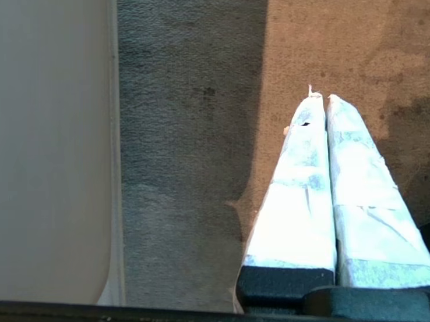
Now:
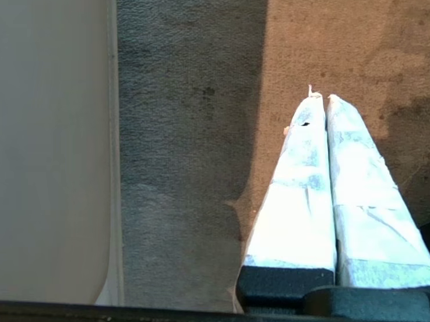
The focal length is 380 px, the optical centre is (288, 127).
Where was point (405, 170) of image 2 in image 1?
[406, 169]
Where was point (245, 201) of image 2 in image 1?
[246, 202]
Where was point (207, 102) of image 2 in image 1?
[208, 102]
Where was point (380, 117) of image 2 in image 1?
[380, 116]
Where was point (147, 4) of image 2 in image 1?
[147, 5]
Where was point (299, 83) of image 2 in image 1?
[299, 83]
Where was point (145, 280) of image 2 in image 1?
[146, 280]
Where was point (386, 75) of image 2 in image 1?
[386, 75]
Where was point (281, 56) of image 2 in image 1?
[281, 56]
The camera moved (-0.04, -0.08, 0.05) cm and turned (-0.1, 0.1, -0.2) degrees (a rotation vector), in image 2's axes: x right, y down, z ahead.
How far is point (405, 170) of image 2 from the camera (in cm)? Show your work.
In image 1: (406, 169)
Lens distortion: small
With the camera's turn undone = (406, 169) rotated by (0.1, -0.1, 0.2) degrees = (405, 169)
Shift in y = 169 − 170 = -1 px, too small to triangulate
Depth ≈ 53.8 cm
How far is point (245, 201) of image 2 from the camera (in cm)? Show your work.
In image 1: (246, 202)
Lens distortion: small
With the camera's turn undone = (246, 202) rotated by (0.1, -0.1, 0.2) degrees = (245, 201)
Shift in x = 245 − 245 = 0 px, too small to triangulate
Depth ≈ 56.3 cm
